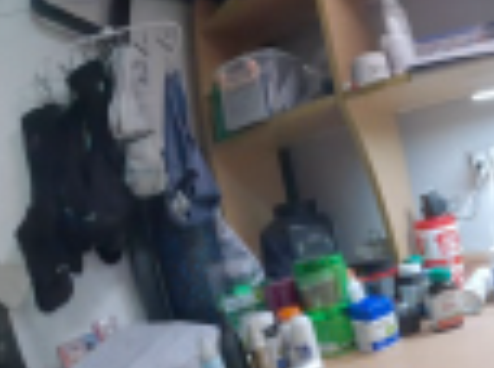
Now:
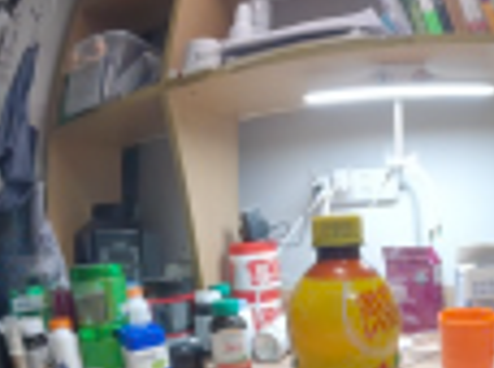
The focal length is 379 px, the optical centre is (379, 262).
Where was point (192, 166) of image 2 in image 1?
[377, 161]
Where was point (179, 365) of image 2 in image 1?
[404, 327]
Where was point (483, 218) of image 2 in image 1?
out of view
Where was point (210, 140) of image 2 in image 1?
[382, 137]
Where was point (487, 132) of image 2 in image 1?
out of view
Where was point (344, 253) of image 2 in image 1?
out of view
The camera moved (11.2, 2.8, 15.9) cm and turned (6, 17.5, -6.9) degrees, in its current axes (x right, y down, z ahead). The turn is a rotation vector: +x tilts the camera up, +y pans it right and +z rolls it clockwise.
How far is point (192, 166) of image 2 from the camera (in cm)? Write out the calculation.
In image 1: (377, 161)
Lens distortion: too large to triangulate
Estimated depth ≈ 60.1 cm
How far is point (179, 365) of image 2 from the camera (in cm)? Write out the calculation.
In image 1: (404, 327)
Lens distortion: too large to triangulate
Estimated depth ≈ 49.0 cm
